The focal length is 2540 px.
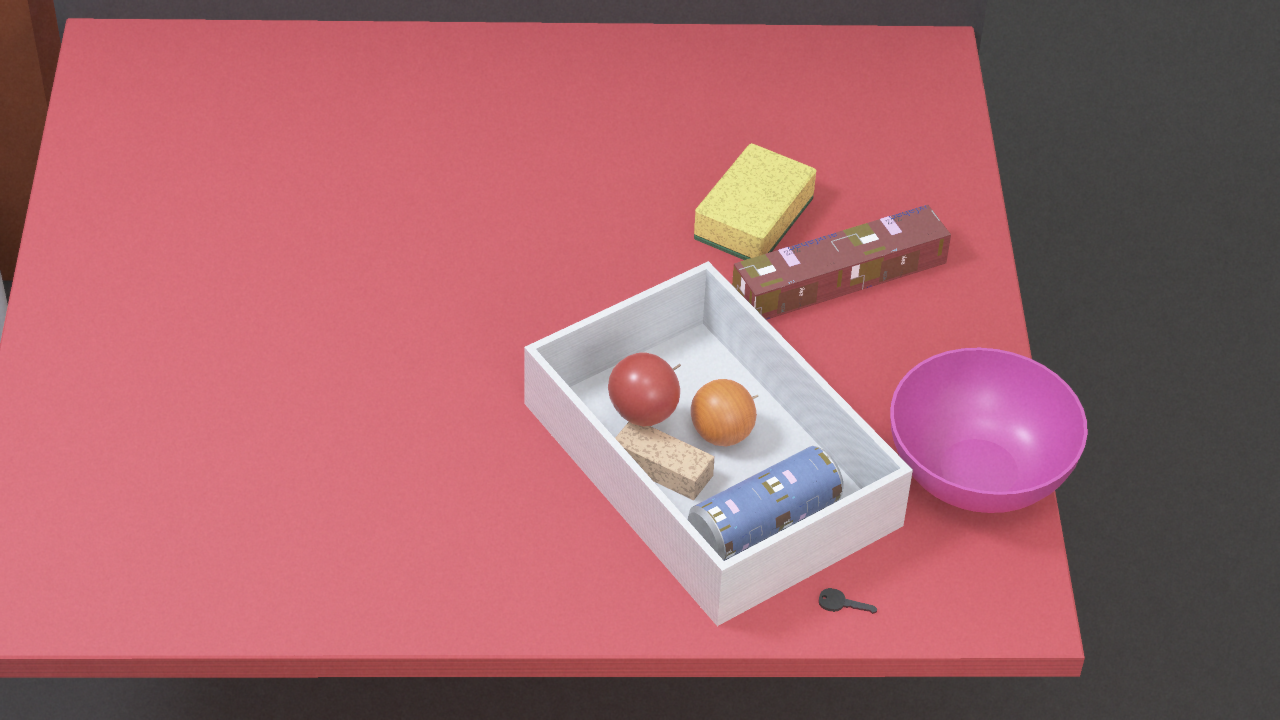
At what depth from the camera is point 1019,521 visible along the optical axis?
222.6 cm

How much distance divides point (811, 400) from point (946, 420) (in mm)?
130

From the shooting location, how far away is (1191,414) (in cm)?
318.5

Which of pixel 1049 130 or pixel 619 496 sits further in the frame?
pixel 1049 130

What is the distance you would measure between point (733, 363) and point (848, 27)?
51.0 centimetres

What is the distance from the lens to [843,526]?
2156mm

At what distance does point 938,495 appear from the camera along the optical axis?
2.190 metres

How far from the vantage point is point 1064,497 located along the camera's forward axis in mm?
3086

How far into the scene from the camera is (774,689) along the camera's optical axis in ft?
9.440

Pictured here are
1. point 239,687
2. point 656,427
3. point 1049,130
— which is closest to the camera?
point 656,427

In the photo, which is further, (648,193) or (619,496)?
(648,193)

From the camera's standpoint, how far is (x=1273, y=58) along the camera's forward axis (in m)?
3.667

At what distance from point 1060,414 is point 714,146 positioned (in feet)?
1.620

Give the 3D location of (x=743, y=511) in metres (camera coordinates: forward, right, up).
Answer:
(2.155, 0.088, -0.128)

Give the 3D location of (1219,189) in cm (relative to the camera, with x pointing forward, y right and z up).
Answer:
(347.2, 79.2, 23.3)

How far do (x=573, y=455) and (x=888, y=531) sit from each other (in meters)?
0.286

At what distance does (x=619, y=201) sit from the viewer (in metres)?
2.490
